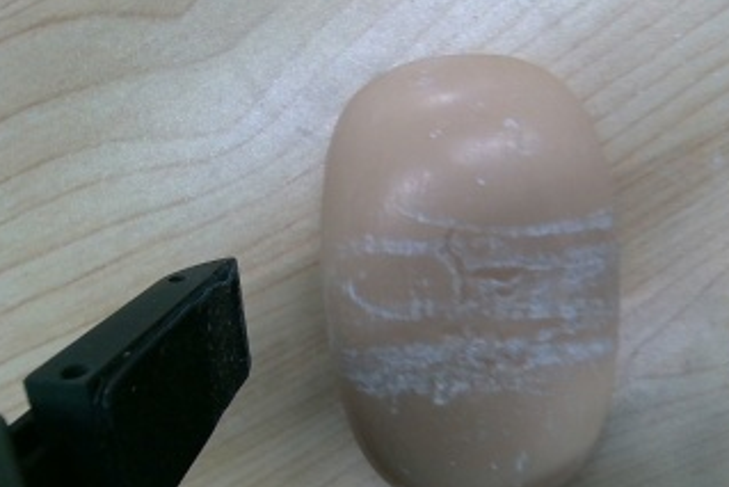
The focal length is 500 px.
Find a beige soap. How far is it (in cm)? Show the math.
Location: (469, 245)
Edge pixels: (323, 281), (615, 281)
Apparent size = 615 - 323 = 292 px
Actual size: about 5.4 cm
Depth = focal length * actual size / apparent size = 500 * 5.4 / 292 = 9.2 cm
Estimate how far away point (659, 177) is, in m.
0.110
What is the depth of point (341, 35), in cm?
10.4
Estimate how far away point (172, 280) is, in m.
0.080
